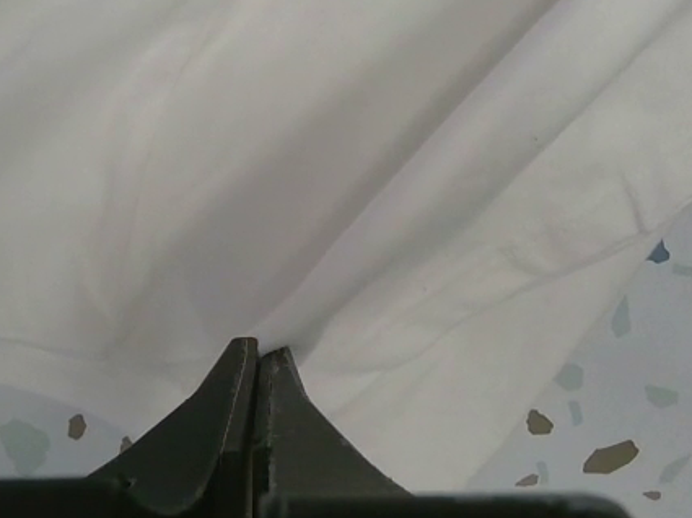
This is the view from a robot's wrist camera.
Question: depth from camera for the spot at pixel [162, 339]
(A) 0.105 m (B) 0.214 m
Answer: (B)

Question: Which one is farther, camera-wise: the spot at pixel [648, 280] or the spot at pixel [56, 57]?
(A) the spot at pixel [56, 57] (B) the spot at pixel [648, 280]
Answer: (B)

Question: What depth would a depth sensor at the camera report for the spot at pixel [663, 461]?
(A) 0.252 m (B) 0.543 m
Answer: (A)

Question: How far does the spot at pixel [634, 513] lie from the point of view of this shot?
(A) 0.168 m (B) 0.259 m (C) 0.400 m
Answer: (B)

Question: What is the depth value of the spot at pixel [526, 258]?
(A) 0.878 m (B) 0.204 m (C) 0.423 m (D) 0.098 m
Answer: (B)

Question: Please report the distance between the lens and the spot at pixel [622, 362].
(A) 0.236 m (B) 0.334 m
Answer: (A)

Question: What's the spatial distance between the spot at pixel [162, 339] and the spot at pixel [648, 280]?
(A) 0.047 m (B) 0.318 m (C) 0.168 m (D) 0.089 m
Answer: (C)

